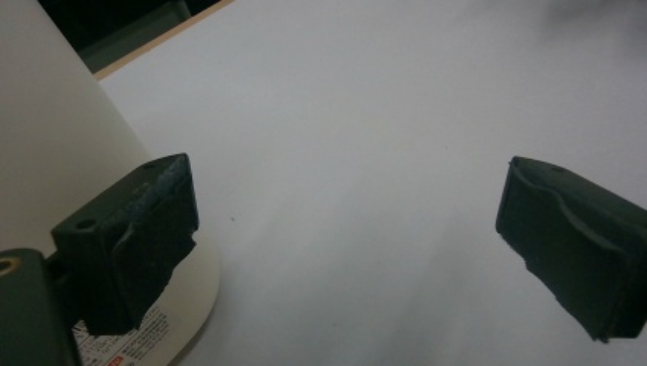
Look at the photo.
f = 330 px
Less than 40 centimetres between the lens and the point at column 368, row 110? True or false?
True.
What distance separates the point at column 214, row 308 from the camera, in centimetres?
14.3 centimetres.
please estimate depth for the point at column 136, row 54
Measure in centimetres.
43.4 centimetres.
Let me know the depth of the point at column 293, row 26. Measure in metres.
0.353 metres.
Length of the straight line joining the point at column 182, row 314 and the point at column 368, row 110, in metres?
0.161 metres.
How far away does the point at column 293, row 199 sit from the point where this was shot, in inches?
7.0 inches.
